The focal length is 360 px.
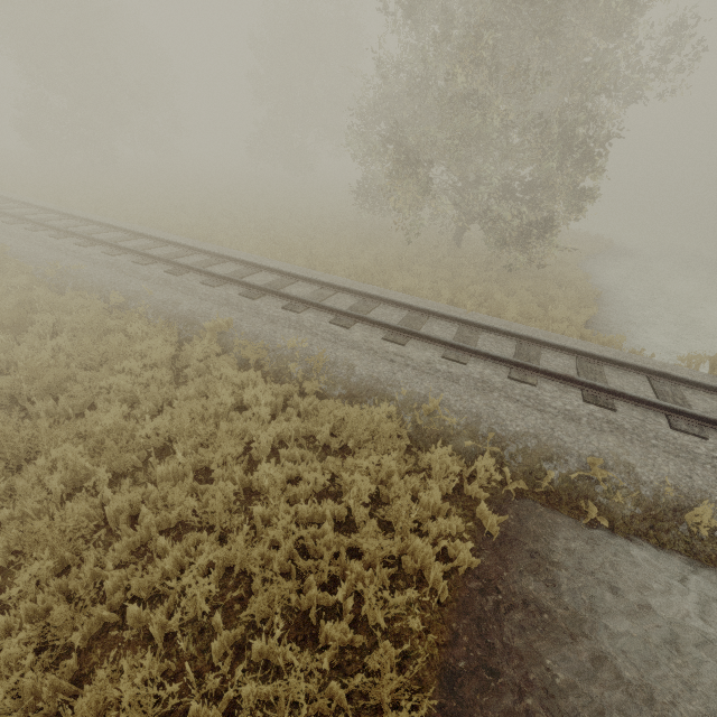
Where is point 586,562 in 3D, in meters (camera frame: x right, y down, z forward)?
(3.06, 2.75, 4.82)

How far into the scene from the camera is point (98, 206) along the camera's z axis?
1761 cm

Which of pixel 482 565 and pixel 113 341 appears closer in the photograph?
pixel 482 565

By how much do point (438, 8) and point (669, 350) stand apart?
48.8 feet

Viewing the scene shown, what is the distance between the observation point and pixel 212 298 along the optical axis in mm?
9461

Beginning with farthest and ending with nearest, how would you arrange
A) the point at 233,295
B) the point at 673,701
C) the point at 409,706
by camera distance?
the point at 233,295
the point at 673,701
the point at 409,706

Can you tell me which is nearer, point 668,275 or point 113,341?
point 113,341

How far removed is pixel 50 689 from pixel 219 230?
1662 centimetres

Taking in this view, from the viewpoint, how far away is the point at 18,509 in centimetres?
431

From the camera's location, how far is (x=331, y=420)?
6043 mm

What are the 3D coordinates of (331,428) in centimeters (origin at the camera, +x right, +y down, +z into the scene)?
(-47, 120, 612)

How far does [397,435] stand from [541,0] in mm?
12258

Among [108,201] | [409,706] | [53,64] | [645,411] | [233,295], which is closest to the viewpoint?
[409,706]

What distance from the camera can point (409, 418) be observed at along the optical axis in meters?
6.52

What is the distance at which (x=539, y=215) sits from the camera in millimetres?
15008

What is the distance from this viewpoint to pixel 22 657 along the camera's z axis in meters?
3.35

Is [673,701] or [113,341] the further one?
[113,341]

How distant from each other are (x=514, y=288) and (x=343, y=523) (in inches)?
468

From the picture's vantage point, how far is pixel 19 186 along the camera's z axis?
20.3 meters

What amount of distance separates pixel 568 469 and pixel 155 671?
581 centimetres

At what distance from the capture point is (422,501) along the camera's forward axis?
5.05 meters
